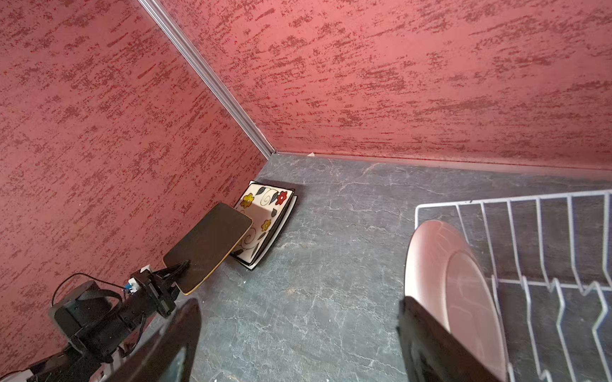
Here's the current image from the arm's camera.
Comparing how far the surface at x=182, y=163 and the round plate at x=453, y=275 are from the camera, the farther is the surface at x=182, y=163.
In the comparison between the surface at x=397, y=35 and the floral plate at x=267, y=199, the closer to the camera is the surface at x=397, y=35.
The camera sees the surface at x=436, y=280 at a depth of 22.3 centimetres.
